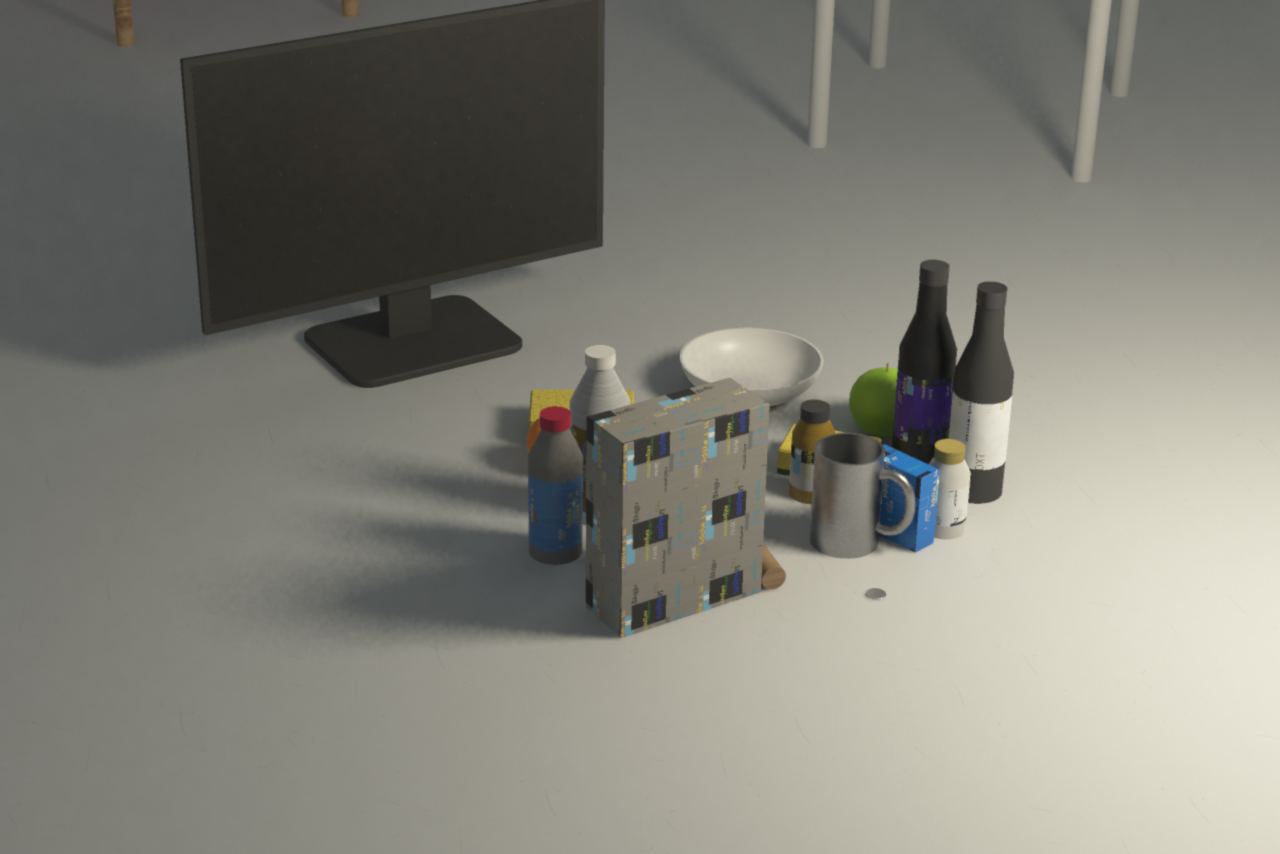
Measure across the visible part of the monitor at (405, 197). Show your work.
Actual span ≈ 39.6 cm
Opposite edges: (391, 24), (420, 376)
Apparent span = sqrt((420 - 391)^2 + (376 - 24)^2) = 353 px
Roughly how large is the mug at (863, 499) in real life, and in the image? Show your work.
Actual span ≈ 11.9 cm
Opposite edges: (860, 556), (867, 436)
Apparent span = sqrt((867 - 860)^2 + (556 - 436)^2) = 120 px
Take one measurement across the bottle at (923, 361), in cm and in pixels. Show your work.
Actual span ≈ 5.8 cm
Opposite edges: (898, 359), (955, 364)
Apparent span = sqrt((955 - 898)^2 + (364 - 359)^2) = 57 px
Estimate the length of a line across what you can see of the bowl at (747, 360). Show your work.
Actual span ≈ 15.4 cm
Opposite edges: (685, 345), (816, 378)
Apparent span = sqrt((816 - 685)^2 + (378 - 345)^2) = 135 px
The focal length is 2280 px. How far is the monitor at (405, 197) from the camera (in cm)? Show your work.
Depth = focal length * actual span / apparent span = 2280 * 39.6 / 353 = 255.8 cm
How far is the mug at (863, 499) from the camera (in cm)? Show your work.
Depth = focal length * actual span / apparent span = 2280 * 11.9 / 120 = 226.1 cm
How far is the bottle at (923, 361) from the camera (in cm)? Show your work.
Depth = focal length * actual span / apparent span = 2280 * 5.8 / 57 = 232.0 cm
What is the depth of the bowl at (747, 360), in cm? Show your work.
Depth = focal length * actual span / apparent span = 2280 * 15.4 / 135 = 260.1 cm
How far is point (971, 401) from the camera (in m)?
2.309
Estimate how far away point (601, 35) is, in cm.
264.0
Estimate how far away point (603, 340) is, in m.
2.696
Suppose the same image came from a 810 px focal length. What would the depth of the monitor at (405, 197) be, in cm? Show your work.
Depth = focal length * actual span / apparent span = 810 * 39.6 / 353 = 90.9 cm
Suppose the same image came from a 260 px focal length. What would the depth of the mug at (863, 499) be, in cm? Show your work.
Depth = focal length * actual span / apparent span = 260 * 11.9 / 120 = 25.8 cm
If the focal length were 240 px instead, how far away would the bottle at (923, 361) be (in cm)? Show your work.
Depth = focal length * actual span / apparent span = 240 * 5.8 / 57 = 24.4 cm
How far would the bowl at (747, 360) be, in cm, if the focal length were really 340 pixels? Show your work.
Depth = focal length * actual span / apparent span = 340 * 15.4 / 135 = 38.8 cm
